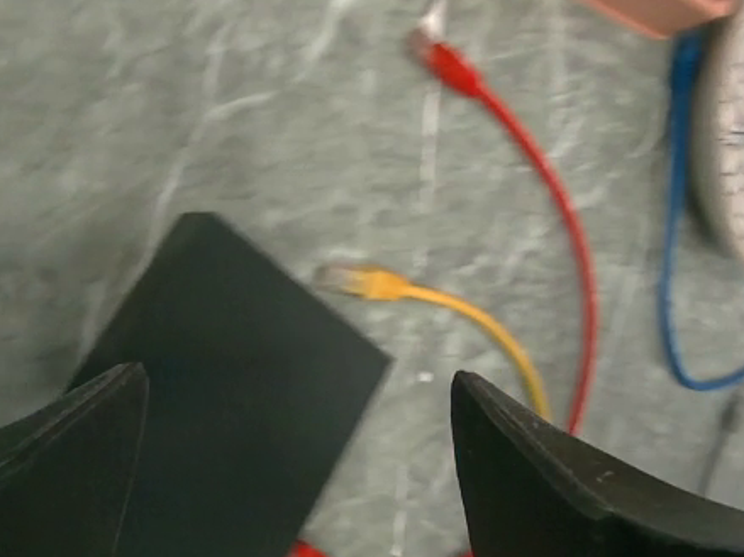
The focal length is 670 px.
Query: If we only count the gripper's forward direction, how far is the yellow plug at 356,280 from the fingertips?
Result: roughly 0.101 m
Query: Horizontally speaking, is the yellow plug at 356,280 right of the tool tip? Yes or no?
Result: yes
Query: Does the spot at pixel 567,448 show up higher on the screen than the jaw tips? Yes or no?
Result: no
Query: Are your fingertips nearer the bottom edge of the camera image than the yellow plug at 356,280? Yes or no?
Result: yes
